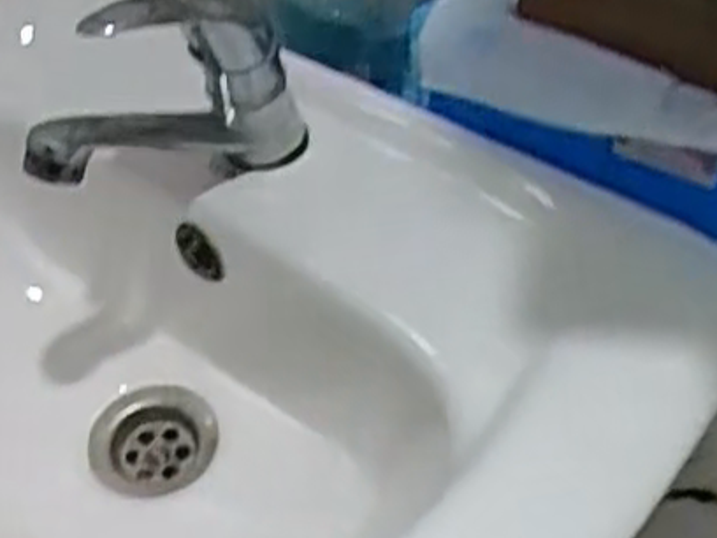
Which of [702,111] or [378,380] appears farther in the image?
[378,380]

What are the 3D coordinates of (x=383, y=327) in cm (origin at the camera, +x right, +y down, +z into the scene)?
(1.0, 2.5, 54.0)

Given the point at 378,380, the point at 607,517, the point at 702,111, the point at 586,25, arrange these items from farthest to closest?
1. the point at 378,380
2. the point at 586,25
3. the point at 702,111
4. the point at 607,517

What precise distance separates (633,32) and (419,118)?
0.09m

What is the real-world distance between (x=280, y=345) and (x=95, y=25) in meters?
0.19

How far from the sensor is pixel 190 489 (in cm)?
53.7

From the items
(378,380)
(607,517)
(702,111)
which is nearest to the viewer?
(607,517)

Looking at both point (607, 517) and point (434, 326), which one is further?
point (434, 326)

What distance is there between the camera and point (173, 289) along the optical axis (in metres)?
0.56

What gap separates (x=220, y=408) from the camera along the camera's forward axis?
1.865ft

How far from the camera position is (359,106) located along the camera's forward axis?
52.2 cm

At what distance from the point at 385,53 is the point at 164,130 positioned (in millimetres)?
143

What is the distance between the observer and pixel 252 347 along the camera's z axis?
0.57 metres

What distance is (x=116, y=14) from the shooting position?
0.45 metres

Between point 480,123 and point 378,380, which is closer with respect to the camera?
point 480,123

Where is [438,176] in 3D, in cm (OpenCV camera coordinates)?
(3.1, -3.7, 50.3)

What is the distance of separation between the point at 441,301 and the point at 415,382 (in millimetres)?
46

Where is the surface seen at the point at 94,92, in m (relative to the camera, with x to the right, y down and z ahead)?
(-0.116, -0.078, 0.530)

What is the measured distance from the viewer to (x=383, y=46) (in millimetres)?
574

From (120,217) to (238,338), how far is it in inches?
3.10

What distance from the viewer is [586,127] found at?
0.47m

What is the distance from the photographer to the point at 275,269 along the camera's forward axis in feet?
1.75

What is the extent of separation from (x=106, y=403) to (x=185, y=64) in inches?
6.84
